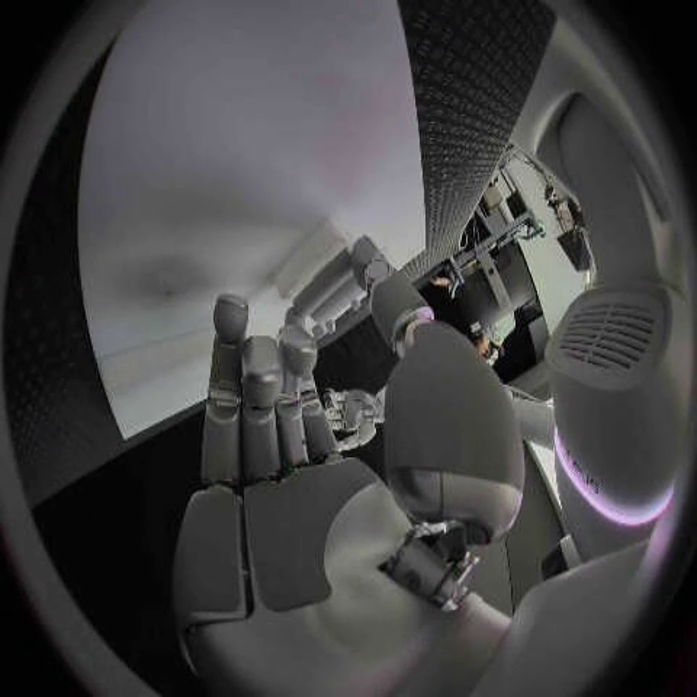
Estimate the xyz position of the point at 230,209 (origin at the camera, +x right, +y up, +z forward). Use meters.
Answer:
(-0.046, 0.045, 0.064)

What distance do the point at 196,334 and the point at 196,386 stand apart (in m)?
0.133

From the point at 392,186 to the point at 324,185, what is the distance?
57mm

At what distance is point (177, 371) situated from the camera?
0.467ft

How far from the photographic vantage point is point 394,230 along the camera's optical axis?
17.6cm

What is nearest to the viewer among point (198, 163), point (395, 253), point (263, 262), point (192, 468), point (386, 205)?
point (198, 163)

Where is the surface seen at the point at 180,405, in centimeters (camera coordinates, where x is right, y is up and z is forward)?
(-24.0, -7.0, 22.3)

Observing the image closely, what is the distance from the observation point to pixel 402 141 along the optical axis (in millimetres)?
80

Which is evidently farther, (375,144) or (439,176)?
(439,176)

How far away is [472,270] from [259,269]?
1464 mm

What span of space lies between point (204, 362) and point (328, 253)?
0.157 metres

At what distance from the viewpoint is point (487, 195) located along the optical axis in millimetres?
964

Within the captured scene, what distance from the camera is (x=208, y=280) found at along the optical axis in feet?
0.293

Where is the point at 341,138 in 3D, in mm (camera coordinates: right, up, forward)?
(0, 71, 64)

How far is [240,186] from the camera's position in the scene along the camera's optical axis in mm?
59

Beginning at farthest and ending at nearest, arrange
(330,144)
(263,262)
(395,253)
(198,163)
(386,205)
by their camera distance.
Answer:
1. (395,253)
2. (386,205)
3. (263,262)
4. (330,144)
5. (198,163)

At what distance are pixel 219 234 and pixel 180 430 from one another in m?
0.426

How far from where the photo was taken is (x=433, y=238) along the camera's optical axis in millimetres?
307

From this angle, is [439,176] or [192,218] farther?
[439,176]

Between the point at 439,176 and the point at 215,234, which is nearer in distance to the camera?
the point at 215,234

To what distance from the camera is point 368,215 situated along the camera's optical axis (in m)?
0.131

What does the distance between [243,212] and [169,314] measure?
0.218 feet

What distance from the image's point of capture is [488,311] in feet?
3.586
